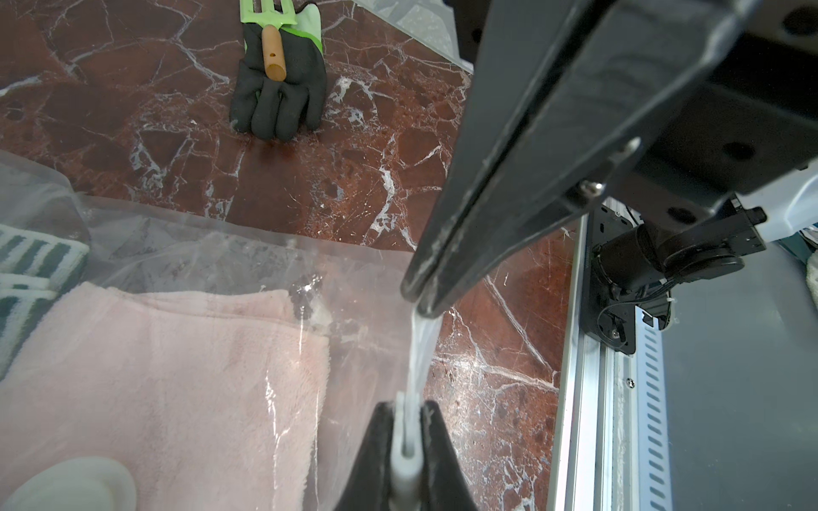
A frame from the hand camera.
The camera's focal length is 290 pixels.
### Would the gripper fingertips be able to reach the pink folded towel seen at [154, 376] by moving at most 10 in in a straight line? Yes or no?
Yes

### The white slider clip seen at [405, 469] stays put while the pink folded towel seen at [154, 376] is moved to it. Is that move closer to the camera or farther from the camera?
Closer

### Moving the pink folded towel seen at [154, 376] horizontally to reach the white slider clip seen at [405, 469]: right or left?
Right

